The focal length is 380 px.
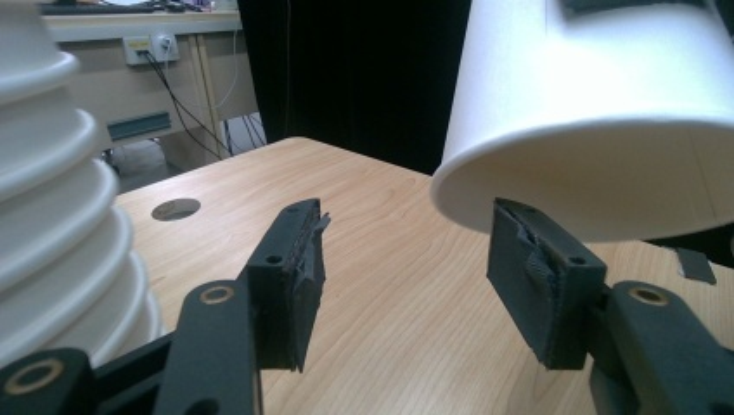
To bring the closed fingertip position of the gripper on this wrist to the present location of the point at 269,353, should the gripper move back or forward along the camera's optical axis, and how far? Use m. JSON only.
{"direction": "back", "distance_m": 0.035}

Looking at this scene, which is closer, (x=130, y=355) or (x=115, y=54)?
(x=130, y=355)

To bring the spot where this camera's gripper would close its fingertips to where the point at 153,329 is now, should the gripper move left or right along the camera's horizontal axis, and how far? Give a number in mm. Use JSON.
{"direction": "left", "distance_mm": 66}

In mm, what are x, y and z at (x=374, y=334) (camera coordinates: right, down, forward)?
(5, 88, 260)

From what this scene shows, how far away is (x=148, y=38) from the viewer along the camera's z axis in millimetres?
1268

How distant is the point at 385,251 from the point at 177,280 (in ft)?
0.582

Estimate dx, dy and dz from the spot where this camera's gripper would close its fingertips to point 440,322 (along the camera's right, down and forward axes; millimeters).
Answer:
(43, 75, 156)

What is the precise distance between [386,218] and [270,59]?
119.7cm

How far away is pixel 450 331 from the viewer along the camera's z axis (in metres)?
0.263

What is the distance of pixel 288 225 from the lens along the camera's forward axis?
90 millimetres

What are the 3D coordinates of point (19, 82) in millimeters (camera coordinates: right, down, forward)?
(-57, -21, 61)

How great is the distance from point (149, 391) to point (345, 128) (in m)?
1.499

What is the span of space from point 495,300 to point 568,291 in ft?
0.762

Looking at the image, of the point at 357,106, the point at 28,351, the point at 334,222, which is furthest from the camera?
the point at 357,106

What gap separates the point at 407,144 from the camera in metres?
1.319

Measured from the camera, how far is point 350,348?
0.249 meters

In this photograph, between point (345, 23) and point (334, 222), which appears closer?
point (334, 222)

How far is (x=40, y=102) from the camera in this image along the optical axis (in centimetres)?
6.7

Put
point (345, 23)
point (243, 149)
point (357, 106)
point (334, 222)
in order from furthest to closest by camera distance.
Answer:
point (243, 149) > point (357, 106) > point (345, 23) > point (334, 222)

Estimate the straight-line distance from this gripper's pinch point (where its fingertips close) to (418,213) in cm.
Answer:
29.2

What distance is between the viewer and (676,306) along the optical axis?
0.207 ft

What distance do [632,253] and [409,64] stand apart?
0.981 metres

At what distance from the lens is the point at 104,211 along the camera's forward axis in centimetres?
8.1

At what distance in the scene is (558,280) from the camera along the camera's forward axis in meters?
0.074

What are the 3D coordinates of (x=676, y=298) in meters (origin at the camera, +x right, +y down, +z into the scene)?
(0.054, 0.016, 0.065)

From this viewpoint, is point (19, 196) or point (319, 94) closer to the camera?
point (19, 196)

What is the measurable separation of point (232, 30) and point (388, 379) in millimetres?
1578
